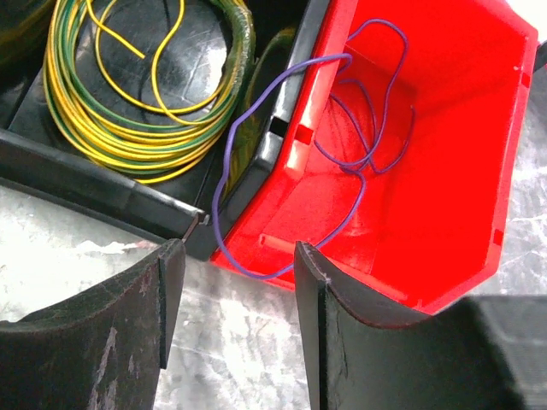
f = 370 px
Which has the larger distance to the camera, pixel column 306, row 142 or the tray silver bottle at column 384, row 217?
not in the image
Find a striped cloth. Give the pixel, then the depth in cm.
no striped cloth in this image
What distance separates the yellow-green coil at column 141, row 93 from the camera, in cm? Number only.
19.4
